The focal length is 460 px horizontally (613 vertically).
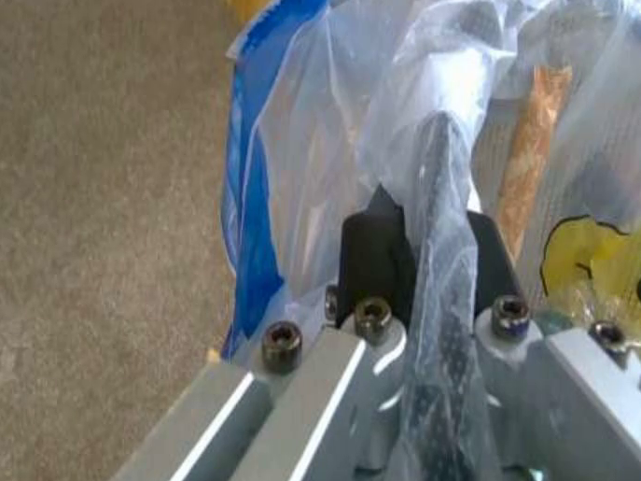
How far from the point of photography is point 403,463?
91 mm

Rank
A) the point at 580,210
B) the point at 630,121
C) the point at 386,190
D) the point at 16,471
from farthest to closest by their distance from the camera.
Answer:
1. the point at 16,471
2. the point at 580,210
3. the point at 630,121
4. the point at 386,190

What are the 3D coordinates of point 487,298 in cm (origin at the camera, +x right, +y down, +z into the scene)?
(3.7, 1.0, 9.7)

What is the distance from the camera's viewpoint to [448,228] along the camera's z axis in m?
0.100

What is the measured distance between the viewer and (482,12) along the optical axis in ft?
0.396

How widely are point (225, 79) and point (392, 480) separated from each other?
0.579 meters

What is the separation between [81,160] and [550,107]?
521mm

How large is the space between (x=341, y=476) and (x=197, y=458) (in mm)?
25

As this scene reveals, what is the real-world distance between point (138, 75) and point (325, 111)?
20.60 inches

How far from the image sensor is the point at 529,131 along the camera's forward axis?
0.163m

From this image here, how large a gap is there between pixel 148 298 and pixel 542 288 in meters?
0.399

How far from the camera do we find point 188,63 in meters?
0.619

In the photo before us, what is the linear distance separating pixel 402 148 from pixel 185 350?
41.6cm

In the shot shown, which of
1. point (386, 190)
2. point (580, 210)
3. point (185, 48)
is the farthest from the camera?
point (185, 48)

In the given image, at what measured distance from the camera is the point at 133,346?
477mm

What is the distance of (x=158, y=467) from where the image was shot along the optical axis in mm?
71

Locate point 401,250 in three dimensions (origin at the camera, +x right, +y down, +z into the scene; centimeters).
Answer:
(2.0, 0.2, 11.1)

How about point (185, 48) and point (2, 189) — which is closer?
point (2, 189)

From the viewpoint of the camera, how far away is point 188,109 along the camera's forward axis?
1.942 ft

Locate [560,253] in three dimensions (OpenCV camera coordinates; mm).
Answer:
(123, 5, 222)

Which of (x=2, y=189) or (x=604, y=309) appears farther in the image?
(x=2, y=189)

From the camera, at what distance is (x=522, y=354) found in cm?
8.6

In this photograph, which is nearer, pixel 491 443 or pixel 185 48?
pixel 491 443
